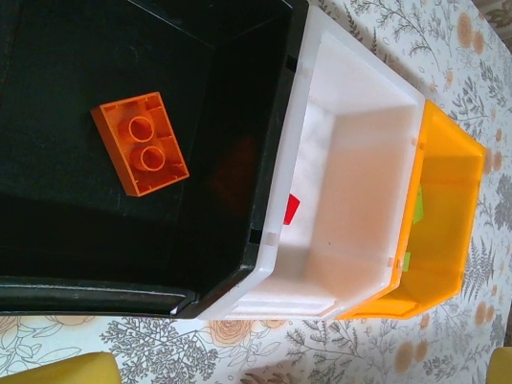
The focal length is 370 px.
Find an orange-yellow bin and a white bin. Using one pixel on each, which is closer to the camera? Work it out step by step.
Orange-yellow bin: pixel (446, 172), depth ≈ 36.1 cm
White bin: pixel (355, 144), depth ≈ 29.8 cm
Compare the depths: 29.8 < 36.1
Answer: white bin
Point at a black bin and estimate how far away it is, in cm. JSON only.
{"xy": [44, 57], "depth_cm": 18.1}
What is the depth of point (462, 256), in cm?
34.3
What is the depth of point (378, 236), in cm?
27.0
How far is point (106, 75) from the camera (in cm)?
20.0
